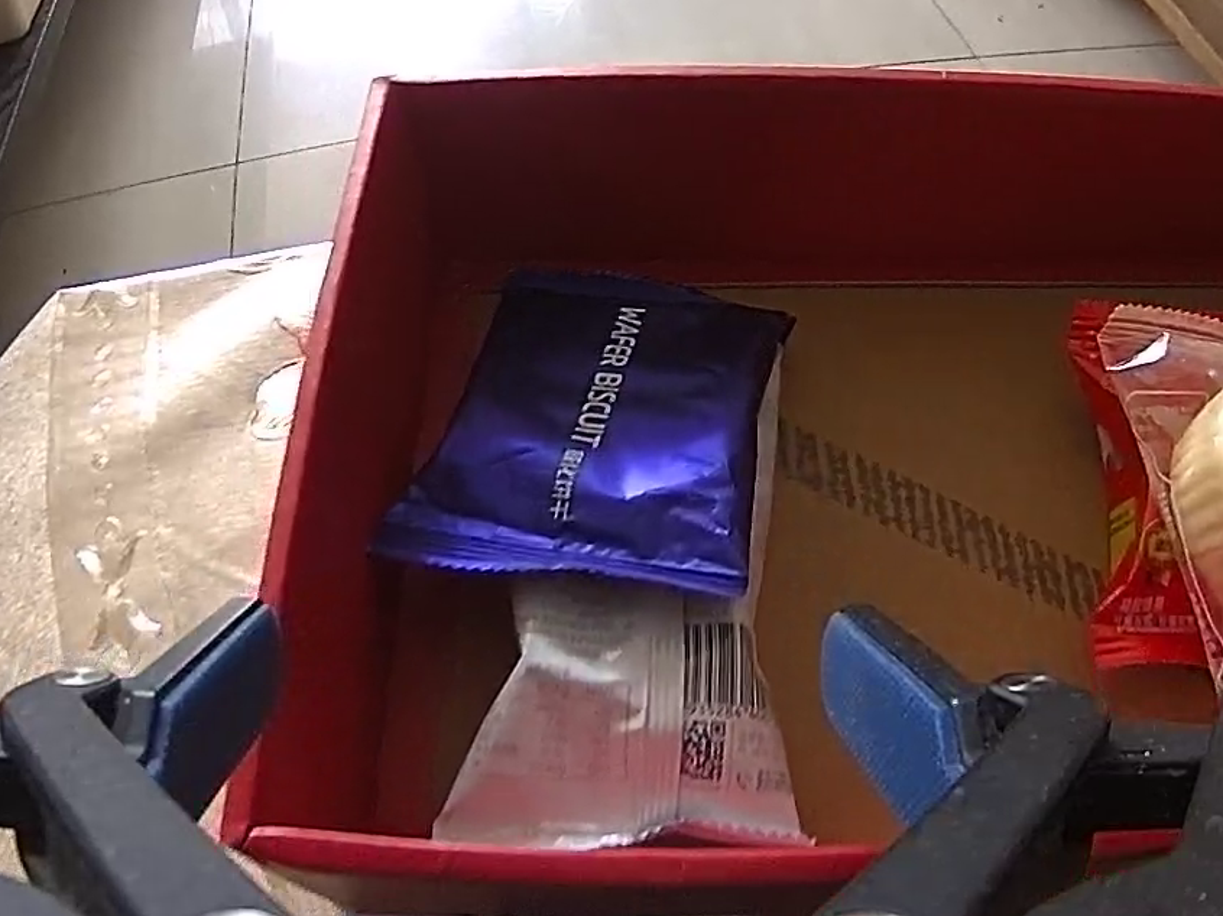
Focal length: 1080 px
Could you estimate how far the dark blue packet is from the camera? Use centimetres. Use a full sentence. Answer: The image puts the dark blue packet at a depth of 23.3 centimeters.
Can you tell how far the red box at pixel (722, 178) is from the camera? Use centimetres. Use a full sentence. Answer: The depth at the red box at pixel (722, 178) is 26.8 centimeters.
What distance separates the dark blue packet at pixel (600, 439) from the red box at pixel (722, 178)? Use centimetres. Use a full sentence. Answer: A straight line from the dark blue packet at pixel (600, 439) to the red box at pixel (722, 178) would be 8.0 centimeters long.
